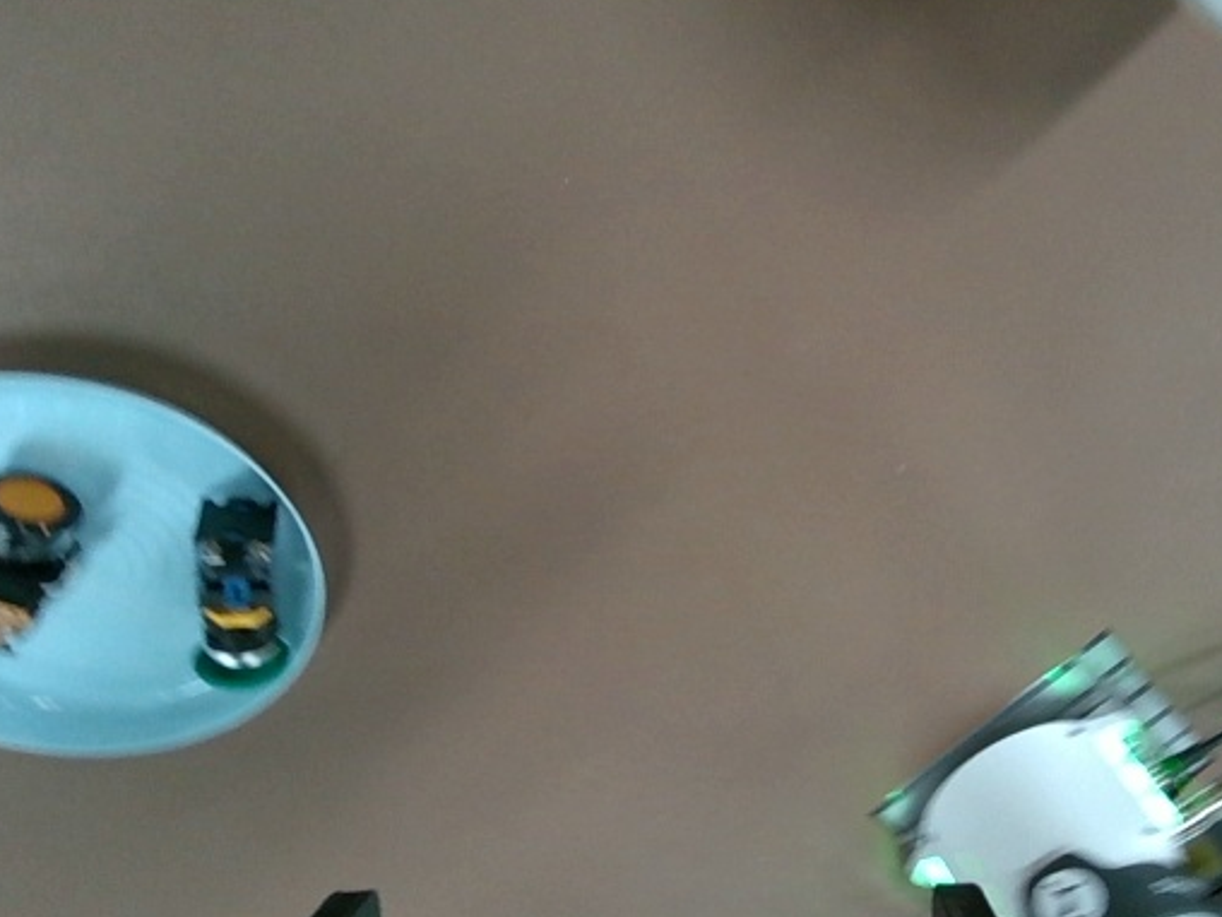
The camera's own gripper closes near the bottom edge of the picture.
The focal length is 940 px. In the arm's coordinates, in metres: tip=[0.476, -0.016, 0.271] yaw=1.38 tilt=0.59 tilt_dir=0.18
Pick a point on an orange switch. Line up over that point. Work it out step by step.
Orange switch: pixel (15, 540)
Spot straight below the gripper: (529, 315)
Gap right in the image ≈ -0.201 m
Gap up in the image ≈ -0.049 m
Image right, in the arm's axes = (cos(yaw), sin(yaw)) = (cos(1.38), sin(1.38)) = (0.190, 0.982)
Image up, in the arm's axes = (-sin(yaw), cos(yaw)) = (-0.982, 0.190)
Move = gap right · image right + gap up · image up = -0.201 · (0.190, 0.982) + (-0.049) · (-0.982, 0.190) = (0.010, -0.207) m
Goal = tip + move = (0.476, -0.016) + (0.010, -0.207) = (0.486, -0.223) m
Length of the move = √(0.010² + (-0.207)²) = 0.207 m
Lined up to begin with (within 0.02 m)? 0.207 ≥ 0.02, so no
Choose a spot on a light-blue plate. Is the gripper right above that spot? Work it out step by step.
Light-blue plate: pixel (116, 687)
Spot straight below the gripper: (529, 315)
Gap right in the image ≈ -0.213 m
Gap up in the image ≈ -0.151 m
Image right, in the arm's axes = (cos(yaw), sin(yaw)) = (cos(1.38), sin(1.38)) = (0.190, 0.982)
Image up, in the arm's axes = (-sin(yaw), cos(yaw)) = (-0.982, 0.190)
Move = gap right · image right + gap up · image up = -0.213 · (0.190, 0.982) + (-0.151) · (-0.982, 0.190) = (0.108, -0.238) m
Goal = tip + move = (0.476, -0.016) + (0.108, -0.238) = (0.584, -0.254) m
Length of the move = √(0.108² + (-0.238)²) = 0.261 m
Lined up (within 0.02 m)? 0.261 ≥ 0.02, so no
